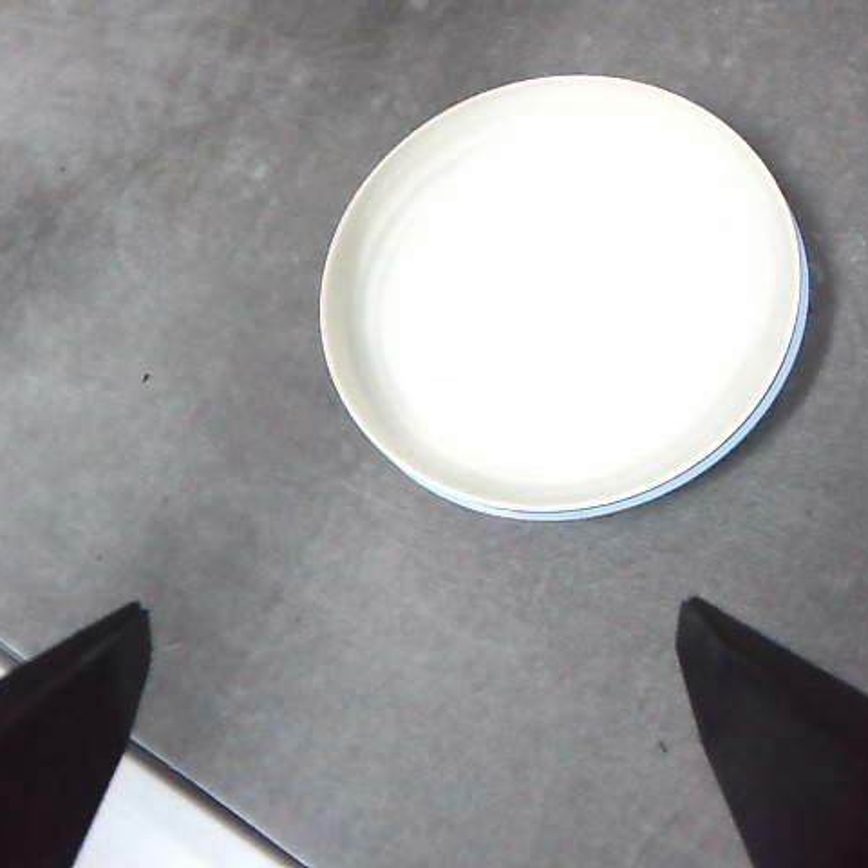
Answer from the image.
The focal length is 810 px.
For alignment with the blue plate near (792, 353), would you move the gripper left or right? right
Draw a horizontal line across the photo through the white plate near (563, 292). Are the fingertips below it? yes
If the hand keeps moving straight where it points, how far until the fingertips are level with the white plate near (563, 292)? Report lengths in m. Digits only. 0.271
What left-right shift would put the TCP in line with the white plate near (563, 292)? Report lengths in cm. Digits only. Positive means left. -6.9
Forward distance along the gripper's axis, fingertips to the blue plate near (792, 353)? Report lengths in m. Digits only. 0.202
